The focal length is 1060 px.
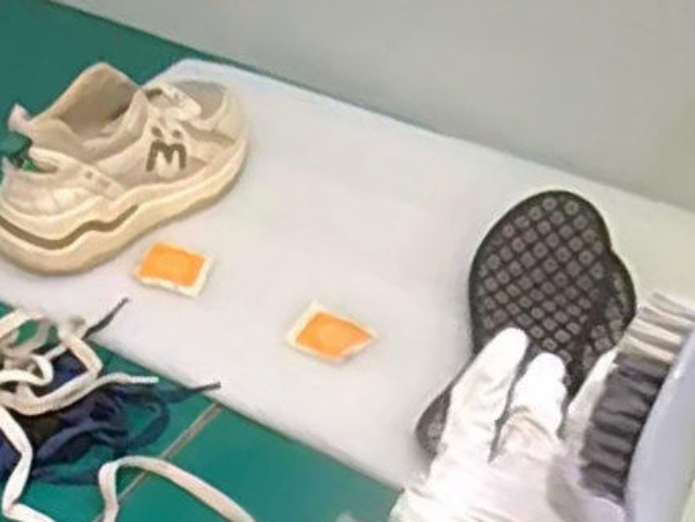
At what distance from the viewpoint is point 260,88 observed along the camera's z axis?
3.129ft

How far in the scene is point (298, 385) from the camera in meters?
0.646

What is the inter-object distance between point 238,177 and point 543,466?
0.442 metres

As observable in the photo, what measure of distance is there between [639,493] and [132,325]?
0.389 m

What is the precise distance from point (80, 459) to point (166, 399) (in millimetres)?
69

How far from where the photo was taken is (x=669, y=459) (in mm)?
351

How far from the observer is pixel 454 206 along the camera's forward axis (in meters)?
0.825

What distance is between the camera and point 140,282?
69.5cm

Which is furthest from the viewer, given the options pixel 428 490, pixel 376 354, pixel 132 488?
pixel 376 354

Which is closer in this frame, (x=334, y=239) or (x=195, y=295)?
(x=195, y=295)

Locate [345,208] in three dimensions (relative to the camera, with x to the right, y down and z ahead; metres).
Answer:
(-0.003, -0.039, 0.811)

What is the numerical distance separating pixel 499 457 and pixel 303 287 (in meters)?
0.324

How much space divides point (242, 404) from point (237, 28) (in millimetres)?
570

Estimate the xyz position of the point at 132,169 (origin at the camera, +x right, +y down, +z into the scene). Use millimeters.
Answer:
(-146, -63, 709)

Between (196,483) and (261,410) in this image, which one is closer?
(196,483)

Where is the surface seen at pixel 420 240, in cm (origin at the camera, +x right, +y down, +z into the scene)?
(4.9, -1.4, 78.6)

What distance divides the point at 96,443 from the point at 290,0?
2.034ft

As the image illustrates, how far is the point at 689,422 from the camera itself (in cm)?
35.6

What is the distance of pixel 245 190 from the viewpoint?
0.805 meters

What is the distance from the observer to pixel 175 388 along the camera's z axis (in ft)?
2.039

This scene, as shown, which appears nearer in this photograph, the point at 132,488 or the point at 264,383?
the point at 132,488

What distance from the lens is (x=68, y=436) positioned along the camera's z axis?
56.9 cm

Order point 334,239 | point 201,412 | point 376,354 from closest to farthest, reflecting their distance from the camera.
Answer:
point 201,412 < point 376,354 < point 334,239
